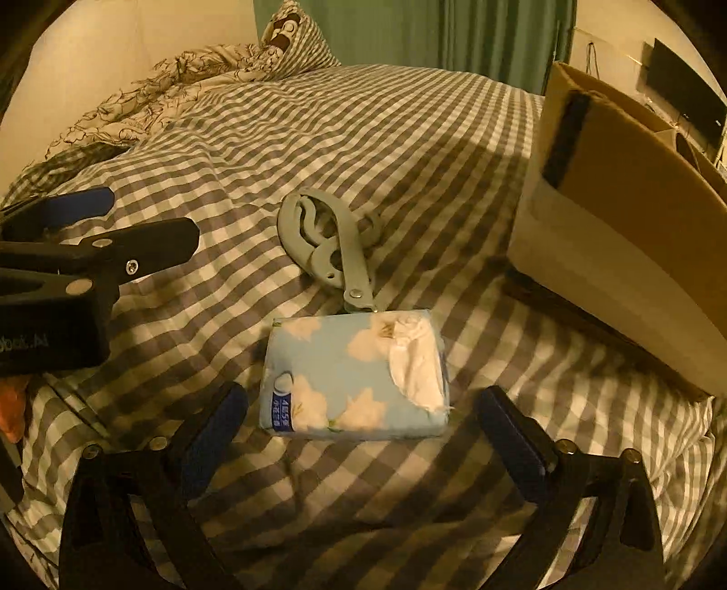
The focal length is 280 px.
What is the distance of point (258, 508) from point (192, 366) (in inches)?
3.13

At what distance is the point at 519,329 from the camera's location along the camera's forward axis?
12.0 cm

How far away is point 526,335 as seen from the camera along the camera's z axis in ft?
0.386

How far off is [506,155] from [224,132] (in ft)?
0.977

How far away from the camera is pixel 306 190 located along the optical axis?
7.87 inches

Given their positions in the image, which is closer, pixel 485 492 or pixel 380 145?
pixel 485 492

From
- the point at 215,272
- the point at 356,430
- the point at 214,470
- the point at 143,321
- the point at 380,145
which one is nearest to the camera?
the point at 214,470

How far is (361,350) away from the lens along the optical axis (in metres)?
0.106

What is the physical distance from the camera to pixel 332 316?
117mm

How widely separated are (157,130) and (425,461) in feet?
1.757

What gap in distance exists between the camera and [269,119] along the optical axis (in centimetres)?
28.0

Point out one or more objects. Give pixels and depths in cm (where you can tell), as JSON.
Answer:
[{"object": "box wall", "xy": [623, 218]}, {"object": "light-blue tissue pack", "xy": [357, 374], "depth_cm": 10.1}]

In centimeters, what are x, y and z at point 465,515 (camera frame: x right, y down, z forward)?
(3.8, 7.8, 7.6)

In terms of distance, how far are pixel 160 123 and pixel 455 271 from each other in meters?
0.496

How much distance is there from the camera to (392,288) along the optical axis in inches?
5.94

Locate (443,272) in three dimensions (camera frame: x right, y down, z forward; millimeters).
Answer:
(44, -18, 151)

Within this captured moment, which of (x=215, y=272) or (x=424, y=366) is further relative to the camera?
(x=215, y=272)

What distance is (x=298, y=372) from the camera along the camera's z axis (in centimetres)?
10.5
